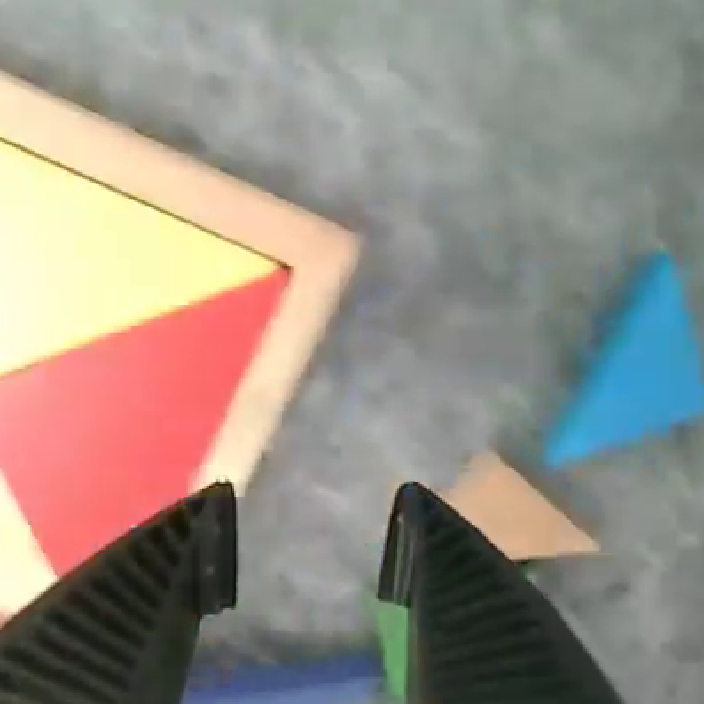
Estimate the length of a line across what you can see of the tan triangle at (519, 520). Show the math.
Actual size ≈ 3.0 cm
Edge pixels: (462, 468), (560, 556)
Size in the image = √((560 - 462)² + (556 - 468)²) = 132 px
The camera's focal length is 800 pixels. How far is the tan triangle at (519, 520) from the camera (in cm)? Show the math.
Depth = focal length × actual size / size in the image = 800 × 3.0 / 132 = 18.2 cm
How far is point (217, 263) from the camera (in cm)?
15.4
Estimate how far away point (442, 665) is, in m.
0.090
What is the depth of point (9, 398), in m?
0.161
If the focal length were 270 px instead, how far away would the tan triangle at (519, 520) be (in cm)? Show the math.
Depth = focal length × actual size / size in the image = 270 × 3.0 / 132 = 6.1 cm
